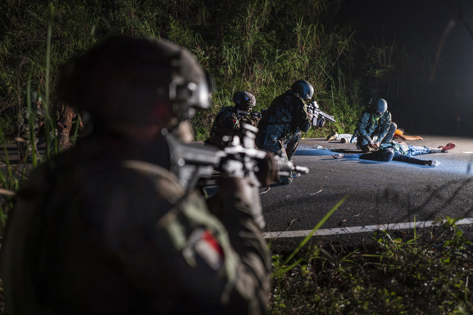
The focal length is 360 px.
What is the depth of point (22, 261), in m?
0.854
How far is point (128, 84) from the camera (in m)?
0.839
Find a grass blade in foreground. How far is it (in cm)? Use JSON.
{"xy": [316, 228], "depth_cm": 111.8}
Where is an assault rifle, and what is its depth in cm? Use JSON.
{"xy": [227, 160], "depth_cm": 113.8}
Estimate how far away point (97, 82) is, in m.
0.844
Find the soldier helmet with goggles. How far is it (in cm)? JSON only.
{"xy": [136, 84], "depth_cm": 84.1}
